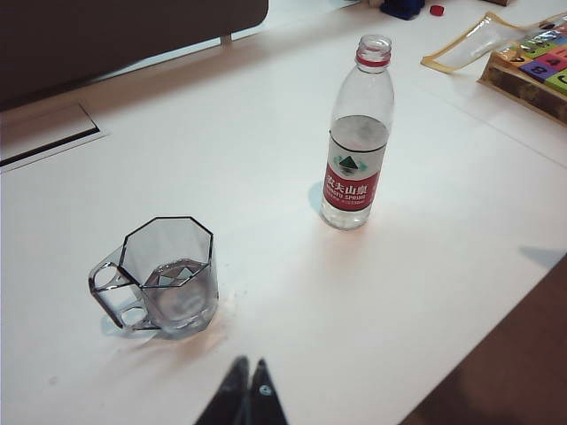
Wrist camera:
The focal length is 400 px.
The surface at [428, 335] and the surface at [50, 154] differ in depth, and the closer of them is the surface at [428, 335].
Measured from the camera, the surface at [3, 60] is 23.0 inches away.
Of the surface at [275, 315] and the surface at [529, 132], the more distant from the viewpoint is the surface at [529, 132].
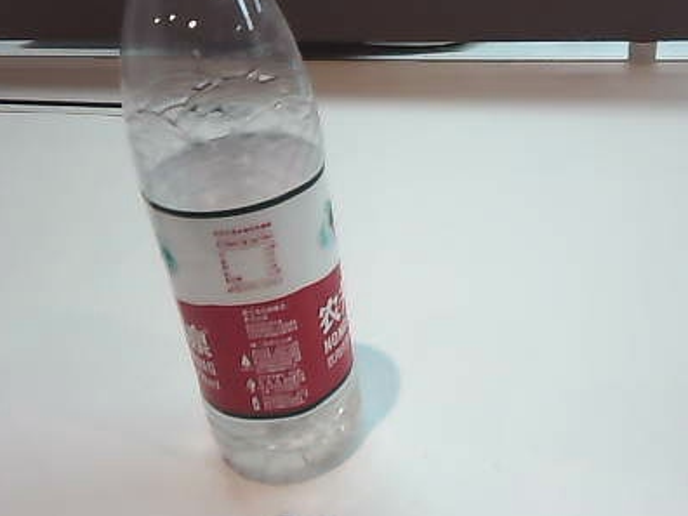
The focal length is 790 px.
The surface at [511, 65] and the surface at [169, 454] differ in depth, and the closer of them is the surface at [169, 454].
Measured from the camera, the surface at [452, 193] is 20.3 inches away.
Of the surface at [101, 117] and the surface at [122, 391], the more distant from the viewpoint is the surface at [101, 117].
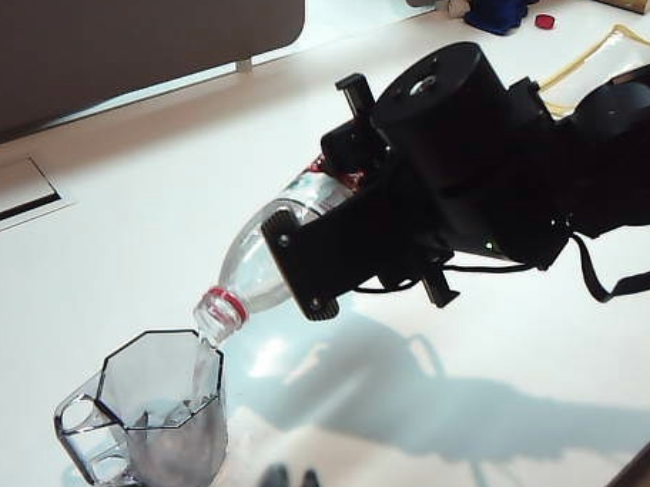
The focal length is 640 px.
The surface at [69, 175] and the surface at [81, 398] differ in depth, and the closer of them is the surface at [81, 398].
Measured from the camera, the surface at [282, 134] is 32.3 inches away.
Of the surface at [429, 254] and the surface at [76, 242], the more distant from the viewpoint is the surface at [76, 242].
